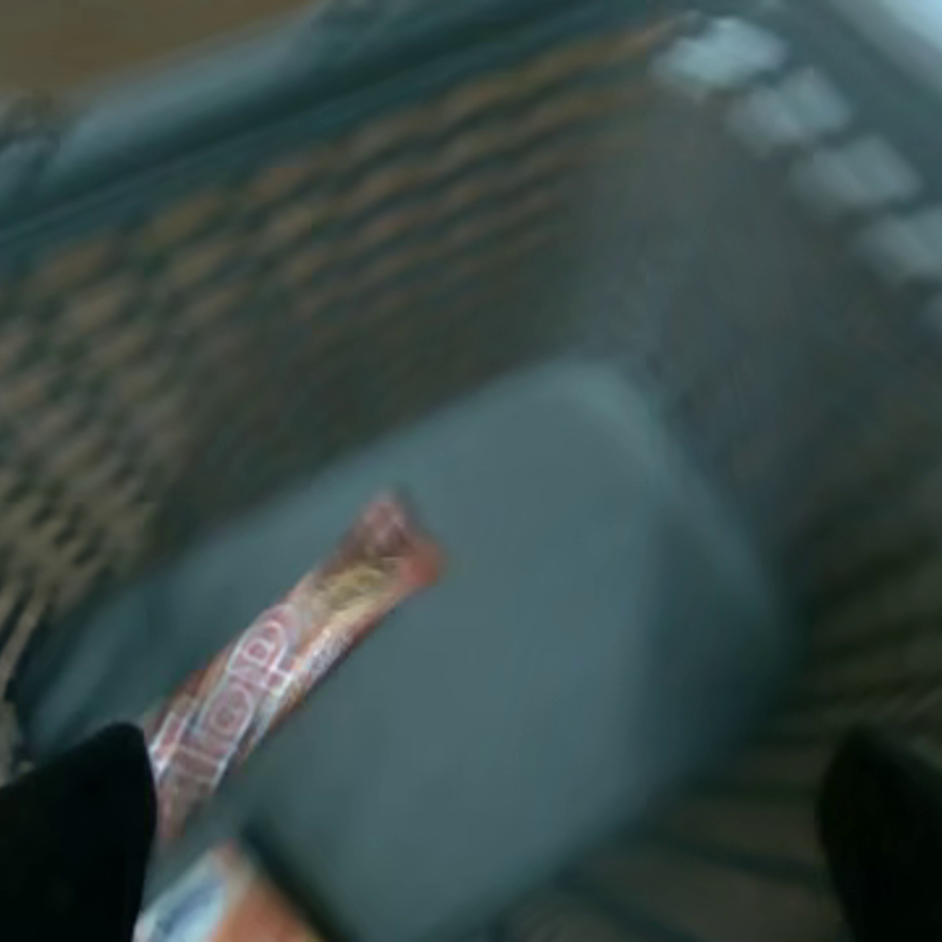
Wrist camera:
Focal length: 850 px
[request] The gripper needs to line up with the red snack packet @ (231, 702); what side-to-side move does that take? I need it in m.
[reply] Left by 0.120 meters
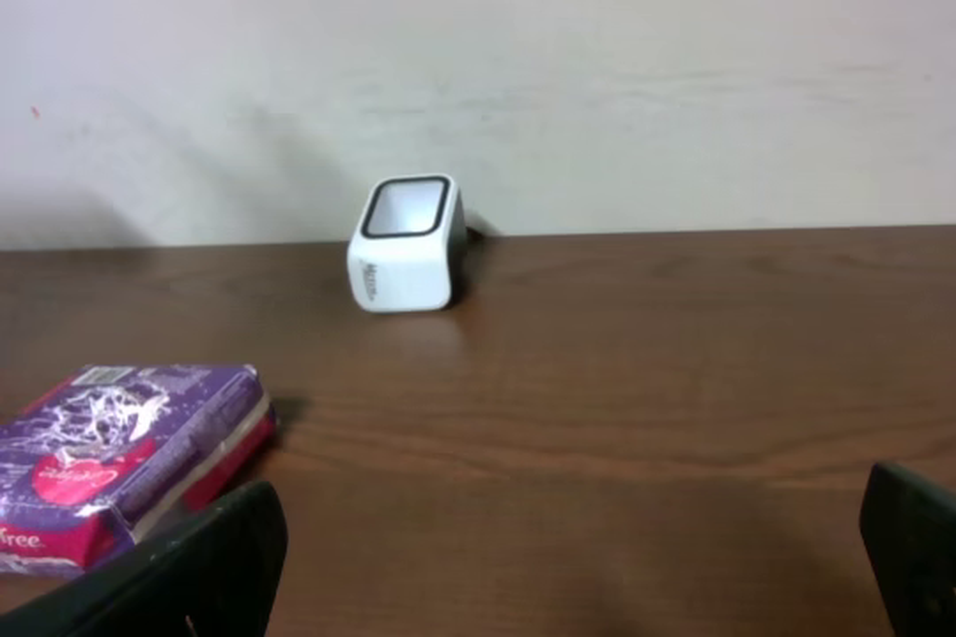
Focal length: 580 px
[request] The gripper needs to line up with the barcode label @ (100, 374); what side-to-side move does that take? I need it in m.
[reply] Left by 0.286 meters
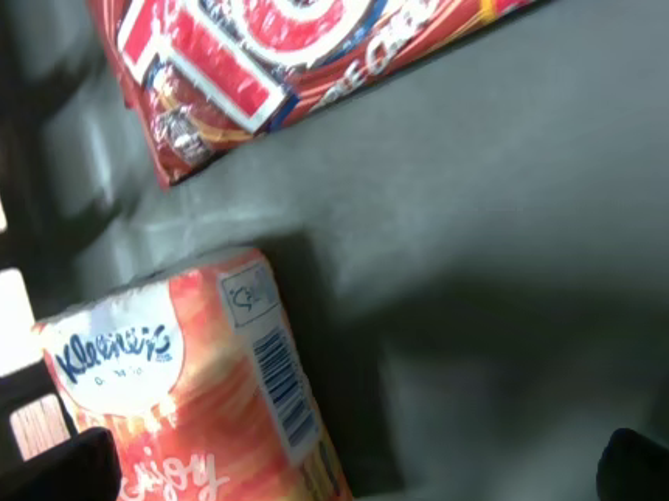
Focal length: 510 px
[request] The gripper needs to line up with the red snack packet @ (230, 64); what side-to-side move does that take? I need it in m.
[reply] Left by 0.024 meters
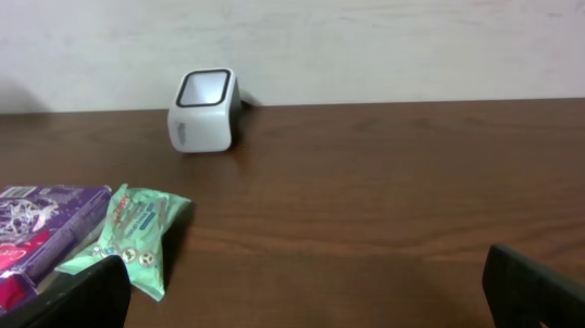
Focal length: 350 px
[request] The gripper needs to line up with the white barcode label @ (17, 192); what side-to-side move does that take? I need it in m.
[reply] Left by 0.280 meters
